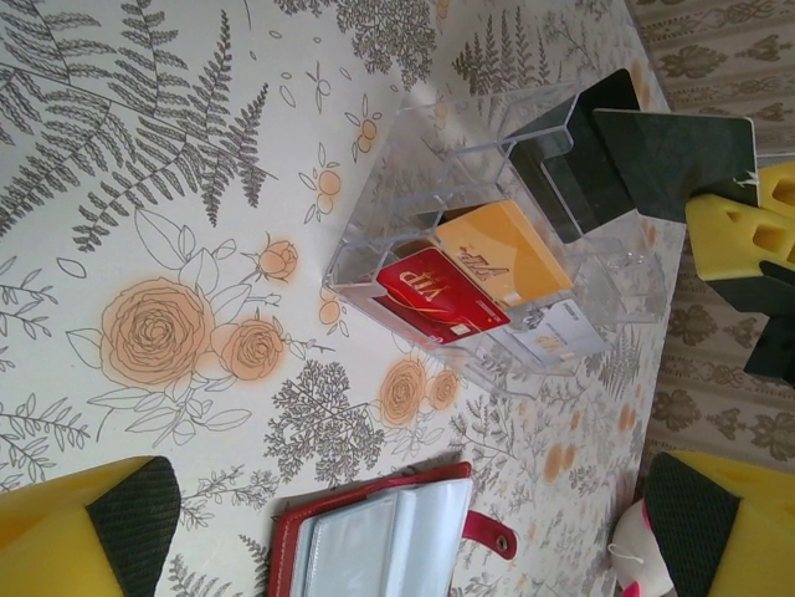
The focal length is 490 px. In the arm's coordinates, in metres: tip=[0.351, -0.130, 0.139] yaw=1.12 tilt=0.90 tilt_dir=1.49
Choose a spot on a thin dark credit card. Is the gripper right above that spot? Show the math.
Thin dark credit card: at (676, 156)
Spot straight below the gripper: (148, 362)
Error right in the image: about 0.153 m
Error up in the image: about 0.072 m
Image right, in the arm's axes = (cos(yaw), sin(yaw)) = (cos(1.12), sin(1.12)) = (0.436, 0.900)
Image up, in the arm's axes = (-sin(yaw), cos(yaw)) = (-0.900, 0.436)
Move = error right * image right + error up * image up = 0.153 * (0.436, 0.900) + 0.072 * (-0.900, 0.436) = (0.002, 0.169) m
Target = tip + move = (0.351, -0.130) + (0.002, 0.169) = (0.353, 0.039) m
Distance to move = sqrt(0.002^2 + 0.169^2) = 0.169 m
Lined up (within 0.02 m)? 0.169 >= 0.02, so no
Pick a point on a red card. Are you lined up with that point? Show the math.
Red card: at (440, 296)
Spot straight below the gripper: (148, 362)
Error right in the image: about 0.127 m
Error up in the image: about 0.010 m
Image right, in the arm's axes = (cos(yaw), sin(yaw)) = (cos(1.12), sin(1.12)) = (0.436, 0.900)
Image up, in the arm's axes = (-sin(yaw), cos(yaw)) = (-0.900, 0.436)
Move = error right * image right + error up * image up = 0.127 * (0.436, 0.900) + 0.010 * (-0.900, 0.436) = (0.046, 0.119) m
Target = tip + move = (0.351, -0.130) + (0.046, 0.119) = (0.397, -0.011) m
Distance to move = sqrt(0.046^2 + 0.119^2) = 0.128 m
Lined up (within 0.02 m)? 0.128 >= 0.02, so no
